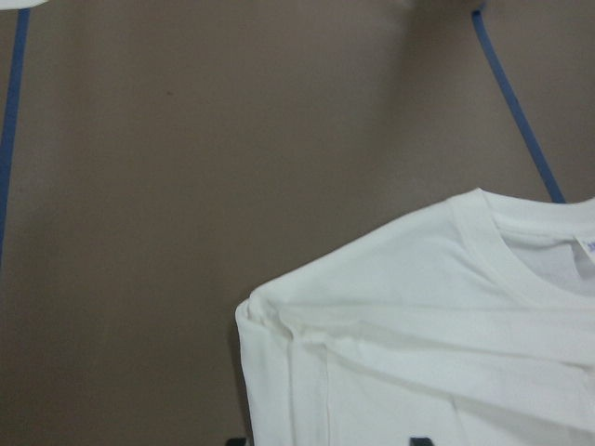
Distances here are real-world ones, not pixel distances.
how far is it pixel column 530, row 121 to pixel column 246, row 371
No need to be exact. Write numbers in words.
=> two hundred ninety-five millimetres
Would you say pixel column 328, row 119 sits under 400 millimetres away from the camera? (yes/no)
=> yes
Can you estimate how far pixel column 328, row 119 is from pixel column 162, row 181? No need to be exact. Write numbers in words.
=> one hundred thirty-seven millimetres
